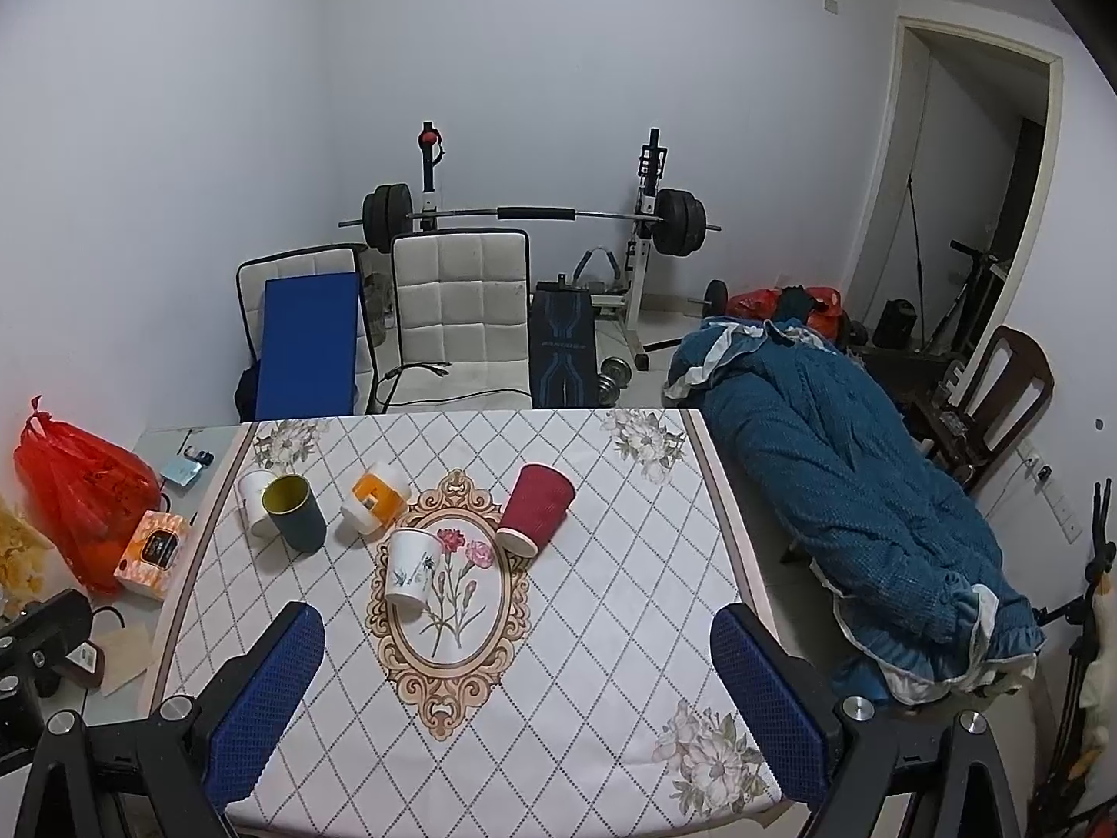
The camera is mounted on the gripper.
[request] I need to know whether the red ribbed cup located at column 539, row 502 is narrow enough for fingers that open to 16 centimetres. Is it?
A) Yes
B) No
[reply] A
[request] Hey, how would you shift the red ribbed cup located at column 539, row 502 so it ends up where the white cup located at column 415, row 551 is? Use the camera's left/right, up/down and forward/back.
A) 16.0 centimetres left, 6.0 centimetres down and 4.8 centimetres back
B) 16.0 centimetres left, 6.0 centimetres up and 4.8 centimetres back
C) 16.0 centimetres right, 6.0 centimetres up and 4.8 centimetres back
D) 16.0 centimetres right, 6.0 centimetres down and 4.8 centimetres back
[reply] A
